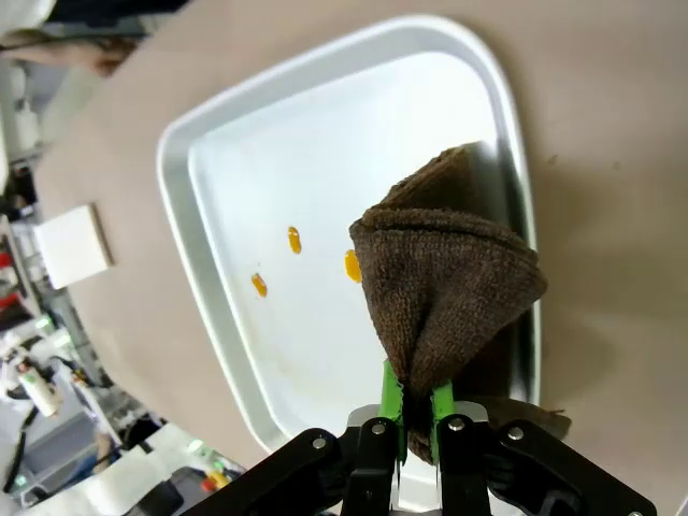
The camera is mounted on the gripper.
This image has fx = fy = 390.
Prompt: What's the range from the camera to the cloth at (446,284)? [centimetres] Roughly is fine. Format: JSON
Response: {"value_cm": 11}

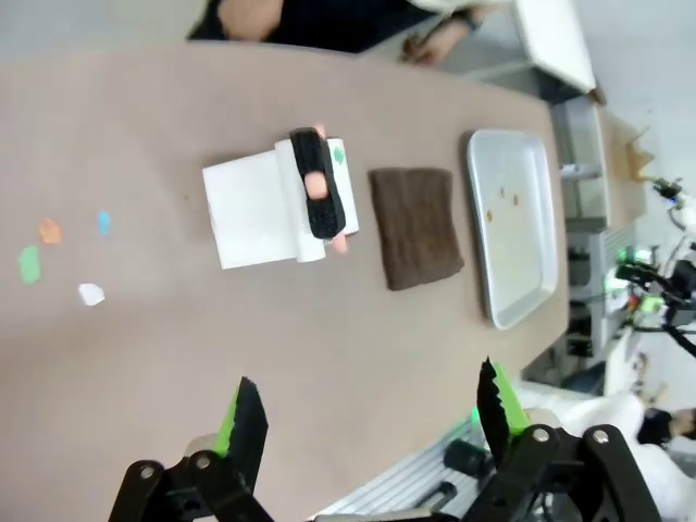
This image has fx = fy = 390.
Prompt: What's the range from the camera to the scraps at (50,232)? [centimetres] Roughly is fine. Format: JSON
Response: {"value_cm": 27}

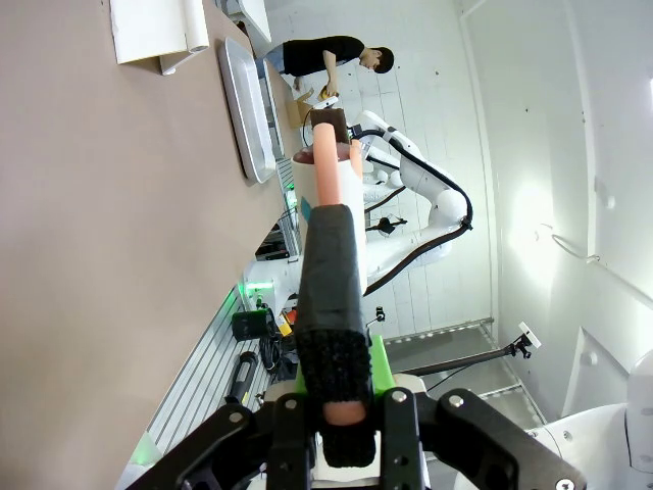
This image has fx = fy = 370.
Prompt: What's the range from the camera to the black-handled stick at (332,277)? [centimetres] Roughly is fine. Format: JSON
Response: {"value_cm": 11}

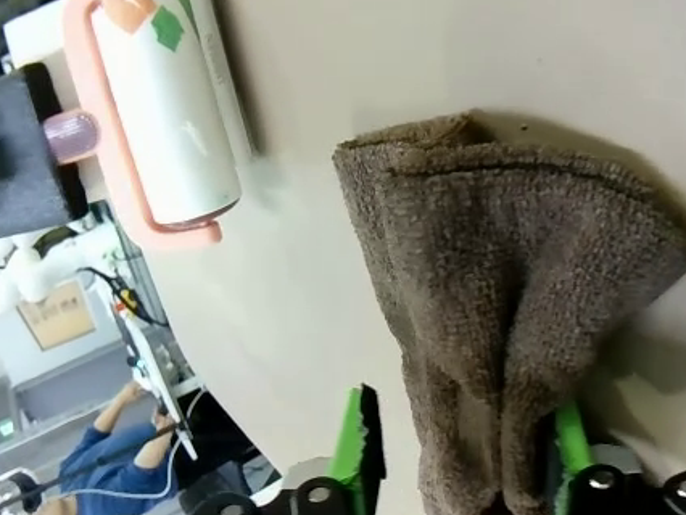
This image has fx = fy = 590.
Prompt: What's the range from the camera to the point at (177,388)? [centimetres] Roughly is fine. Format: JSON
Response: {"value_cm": 213}

